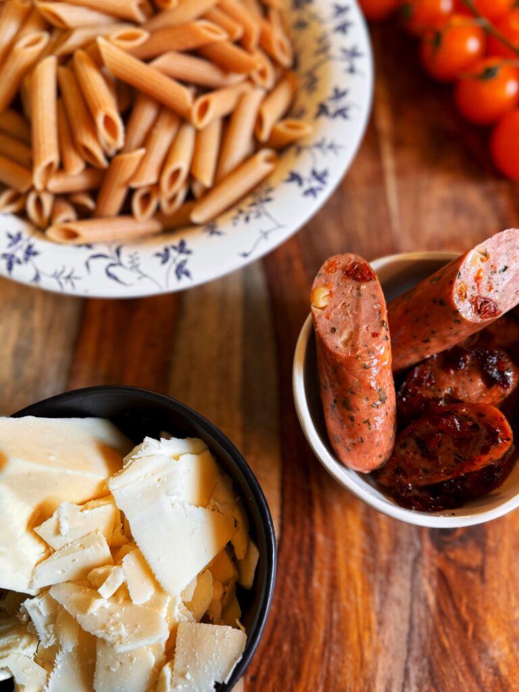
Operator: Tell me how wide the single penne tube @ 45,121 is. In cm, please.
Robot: 0.8
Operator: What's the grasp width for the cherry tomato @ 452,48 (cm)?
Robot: 2.1
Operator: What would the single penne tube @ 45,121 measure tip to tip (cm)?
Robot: 4.7
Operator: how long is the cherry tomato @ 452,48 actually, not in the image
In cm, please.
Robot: 3.0
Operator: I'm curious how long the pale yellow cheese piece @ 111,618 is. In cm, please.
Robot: 3.7
